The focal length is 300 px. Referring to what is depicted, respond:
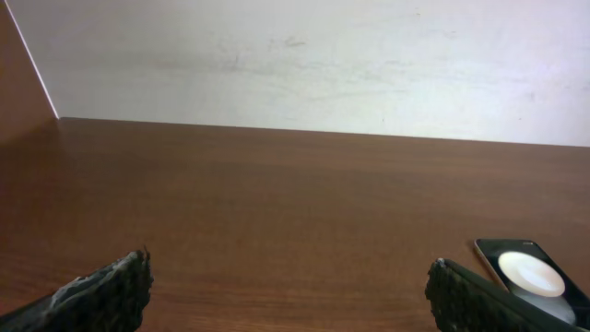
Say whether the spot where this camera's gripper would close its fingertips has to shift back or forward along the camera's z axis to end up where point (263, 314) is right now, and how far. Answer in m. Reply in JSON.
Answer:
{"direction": "forward", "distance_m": 0.170}

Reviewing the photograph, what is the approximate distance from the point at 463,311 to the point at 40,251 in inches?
15.95

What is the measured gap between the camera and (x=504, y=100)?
0.567 metres

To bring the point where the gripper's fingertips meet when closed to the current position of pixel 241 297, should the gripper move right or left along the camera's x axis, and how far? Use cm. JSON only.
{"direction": "left", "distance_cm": 5.0}

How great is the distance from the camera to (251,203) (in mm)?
407

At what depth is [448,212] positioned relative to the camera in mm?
402

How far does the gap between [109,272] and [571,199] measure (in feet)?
1.909

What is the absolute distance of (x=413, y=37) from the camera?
525 mm

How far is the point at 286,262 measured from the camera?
0.320 meters

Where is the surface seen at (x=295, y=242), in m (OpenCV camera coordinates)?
(0.000, 0.087, 0.346)

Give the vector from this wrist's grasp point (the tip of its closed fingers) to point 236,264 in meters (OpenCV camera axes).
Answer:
(-0.061, 0.069, 0.220)

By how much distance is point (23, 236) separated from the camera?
13.34 inches

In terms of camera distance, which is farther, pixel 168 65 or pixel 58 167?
pixel 168 65

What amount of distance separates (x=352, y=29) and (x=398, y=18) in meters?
0.079

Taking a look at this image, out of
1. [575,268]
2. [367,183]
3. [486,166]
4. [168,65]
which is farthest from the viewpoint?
[168,65]

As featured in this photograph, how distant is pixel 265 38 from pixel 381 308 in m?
0.471

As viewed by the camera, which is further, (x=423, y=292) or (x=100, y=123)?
(x=100, y=123)

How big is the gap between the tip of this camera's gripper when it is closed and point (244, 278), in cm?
22.5

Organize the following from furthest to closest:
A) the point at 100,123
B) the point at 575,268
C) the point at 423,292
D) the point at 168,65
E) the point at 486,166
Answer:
the point at 100,123, the point at 168,65, the point at 486,166, the point at 575,268, the point at 423,292

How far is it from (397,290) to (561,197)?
340 mm

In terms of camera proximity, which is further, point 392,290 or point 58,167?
point 58,167

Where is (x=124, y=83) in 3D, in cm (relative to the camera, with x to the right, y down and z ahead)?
(-34.7, -17.0, 60.4)

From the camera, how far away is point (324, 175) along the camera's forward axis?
1.561 ft

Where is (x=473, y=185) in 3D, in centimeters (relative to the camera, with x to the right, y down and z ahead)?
(27.8, 3.0, 46.5)

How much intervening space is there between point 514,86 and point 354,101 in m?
0.296

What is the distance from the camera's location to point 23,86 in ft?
1.892

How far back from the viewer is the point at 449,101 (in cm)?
57.6
